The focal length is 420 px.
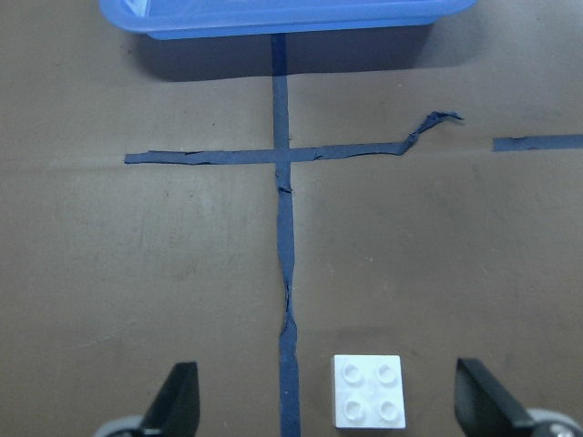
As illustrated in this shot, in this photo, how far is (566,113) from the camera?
0.902 feet

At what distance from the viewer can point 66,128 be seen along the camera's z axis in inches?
11.19

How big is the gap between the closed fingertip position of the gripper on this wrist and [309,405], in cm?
6.4

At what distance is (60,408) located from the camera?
0.707 ft

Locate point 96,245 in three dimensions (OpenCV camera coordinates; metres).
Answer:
(-0.119, 0.018, 0.250)

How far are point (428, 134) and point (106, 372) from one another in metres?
0.24

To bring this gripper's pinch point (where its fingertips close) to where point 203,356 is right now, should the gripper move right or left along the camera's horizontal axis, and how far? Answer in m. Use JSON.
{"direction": "left", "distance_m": 0.060}

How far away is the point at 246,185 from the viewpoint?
0.861 feet

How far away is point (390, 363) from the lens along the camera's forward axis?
0.654 feet

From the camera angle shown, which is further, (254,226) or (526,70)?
(526,70)

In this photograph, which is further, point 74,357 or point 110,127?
point 110,127

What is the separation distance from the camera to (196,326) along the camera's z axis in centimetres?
23.0

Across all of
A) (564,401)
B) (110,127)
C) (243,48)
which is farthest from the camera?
(243,48)

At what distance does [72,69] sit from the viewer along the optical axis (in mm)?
304

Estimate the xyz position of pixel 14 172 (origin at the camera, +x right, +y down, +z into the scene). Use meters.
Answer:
(-0.184, -0.028, 0.272)

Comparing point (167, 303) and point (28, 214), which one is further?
point (28, 214)

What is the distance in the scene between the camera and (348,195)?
25.8cm

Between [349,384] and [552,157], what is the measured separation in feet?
0.62

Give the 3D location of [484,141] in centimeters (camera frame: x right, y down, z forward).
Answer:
(11.9, -4.7, 26.9)

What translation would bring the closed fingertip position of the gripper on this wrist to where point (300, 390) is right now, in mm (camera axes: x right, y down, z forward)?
(-9, 29, 55)

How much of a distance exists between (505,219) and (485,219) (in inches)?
0.44

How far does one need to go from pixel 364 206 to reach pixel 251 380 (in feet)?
0.38

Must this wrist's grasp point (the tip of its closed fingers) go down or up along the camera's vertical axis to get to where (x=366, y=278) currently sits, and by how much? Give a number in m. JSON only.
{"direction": "up", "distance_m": 0.025}

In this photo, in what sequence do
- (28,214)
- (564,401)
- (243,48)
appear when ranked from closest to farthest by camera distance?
(564,401)
(28,214)
(243,48)

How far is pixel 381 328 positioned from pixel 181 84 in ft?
0.69

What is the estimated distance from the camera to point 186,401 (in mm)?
129

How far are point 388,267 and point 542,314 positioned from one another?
3.33 inches
